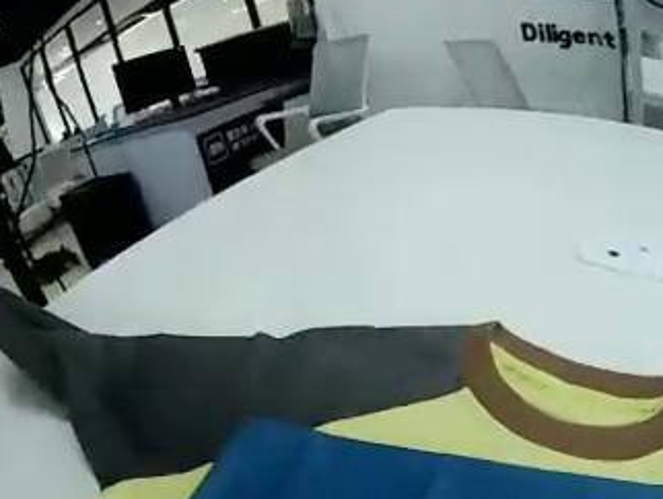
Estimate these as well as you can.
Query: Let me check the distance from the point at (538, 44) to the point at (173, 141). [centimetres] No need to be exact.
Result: Estimated: 198 centimetres.
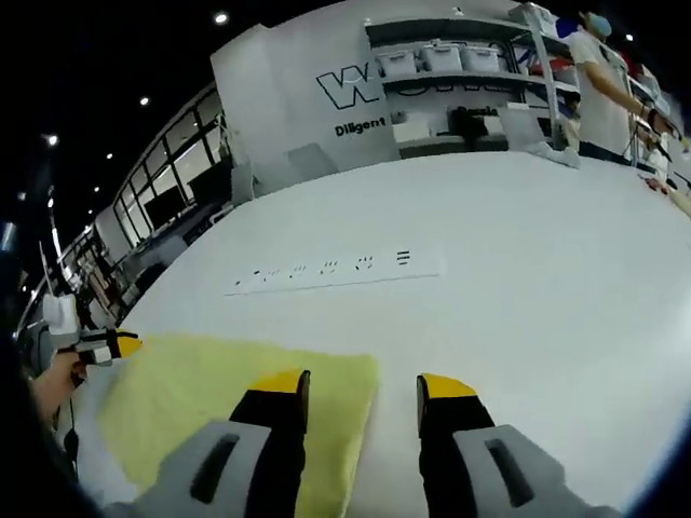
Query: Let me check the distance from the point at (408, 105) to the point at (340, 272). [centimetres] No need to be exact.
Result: Estimated: 229 centimetres.
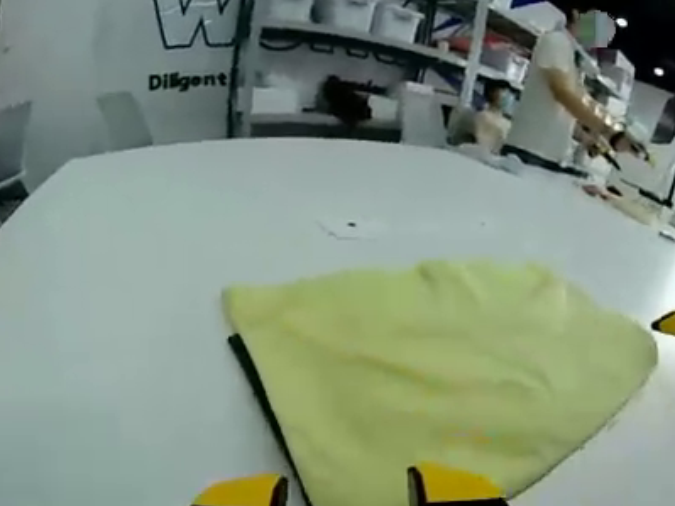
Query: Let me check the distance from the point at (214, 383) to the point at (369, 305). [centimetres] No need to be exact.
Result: Estimated: 13 centimetres.
